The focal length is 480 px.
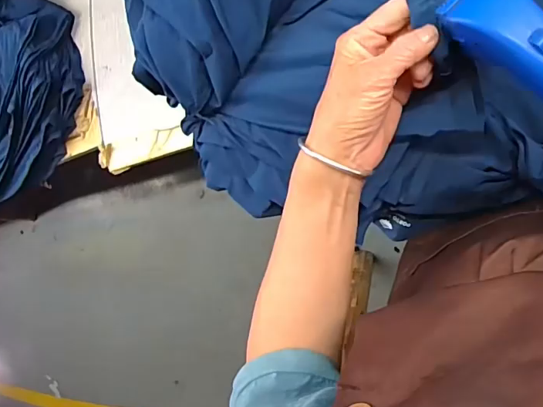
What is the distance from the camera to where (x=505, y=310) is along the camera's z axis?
0.772ft

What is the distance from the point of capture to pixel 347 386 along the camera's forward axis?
0.863ft

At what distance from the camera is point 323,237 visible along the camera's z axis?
35.1cm

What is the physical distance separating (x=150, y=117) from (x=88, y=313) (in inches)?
73.69

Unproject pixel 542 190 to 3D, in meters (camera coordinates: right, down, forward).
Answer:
(0.281, -0.009, 0.439)

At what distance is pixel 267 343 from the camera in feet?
1.264

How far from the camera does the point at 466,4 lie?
0.865 ft

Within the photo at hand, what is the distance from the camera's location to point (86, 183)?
9.022 feet

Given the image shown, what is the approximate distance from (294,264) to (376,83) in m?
0.148

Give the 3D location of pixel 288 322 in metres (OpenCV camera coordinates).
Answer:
(0.008, 0.092, 0.371)

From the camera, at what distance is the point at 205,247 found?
1691 mm

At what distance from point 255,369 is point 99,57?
594mm

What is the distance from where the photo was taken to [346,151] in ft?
1.059

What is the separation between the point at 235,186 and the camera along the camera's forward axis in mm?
510

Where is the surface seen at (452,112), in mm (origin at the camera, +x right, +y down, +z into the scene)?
(145, -74, 356)
